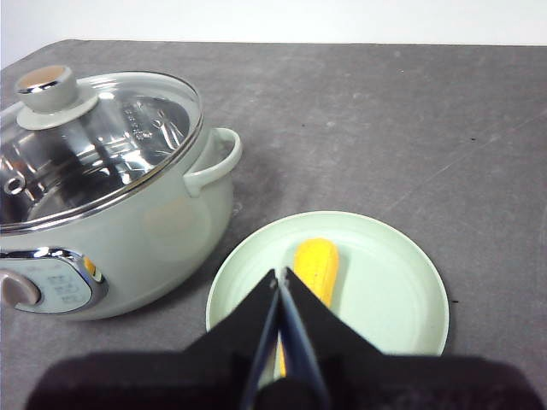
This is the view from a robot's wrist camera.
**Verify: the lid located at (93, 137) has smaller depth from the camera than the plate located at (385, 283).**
no

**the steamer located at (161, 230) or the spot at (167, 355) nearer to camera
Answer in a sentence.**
The spot at (167, 355) is closer.

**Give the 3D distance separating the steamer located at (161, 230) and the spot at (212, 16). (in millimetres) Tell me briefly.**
~659 millimetres

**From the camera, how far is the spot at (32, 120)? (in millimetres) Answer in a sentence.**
The depth is 320 millimetres.

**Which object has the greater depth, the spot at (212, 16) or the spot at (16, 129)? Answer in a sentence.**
The farther one is the spot at (212, 16).

